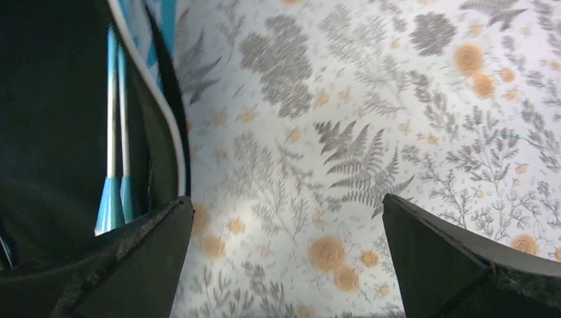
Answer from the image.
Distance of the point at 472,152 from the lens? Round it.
Close to 0.43 metres.
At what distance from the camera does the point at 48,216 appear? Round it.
Looks like 0.40 metres.
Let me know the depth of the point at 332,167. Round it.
Depth: 0.42 metres.
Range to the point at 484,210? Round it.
Close to 0.43 metres.
